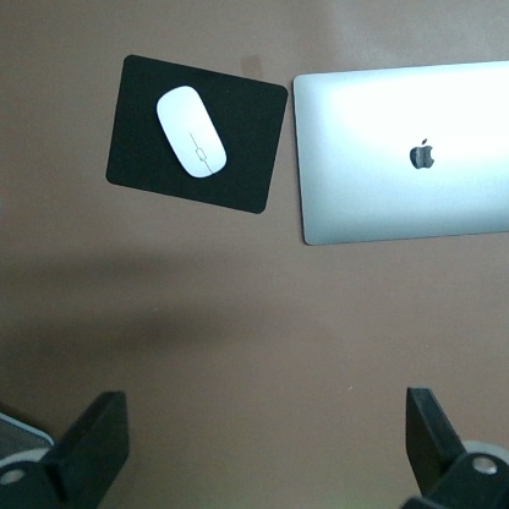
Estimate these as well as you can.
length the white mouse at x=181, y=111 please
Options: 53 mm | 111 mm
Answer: 111 mm
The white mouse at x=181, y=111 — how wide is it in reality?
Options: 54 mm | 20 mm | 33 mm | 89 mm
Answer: 54 mm
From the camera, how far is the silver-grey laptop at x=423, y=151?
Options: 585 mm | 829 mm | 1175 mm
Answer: 585 mm
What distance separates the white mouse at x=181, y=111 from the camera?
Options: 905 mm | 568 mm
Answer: 568 mm
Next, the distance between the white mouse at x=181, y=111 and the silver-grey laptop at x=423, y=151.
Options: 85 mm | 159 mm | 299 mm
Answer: 299 mm
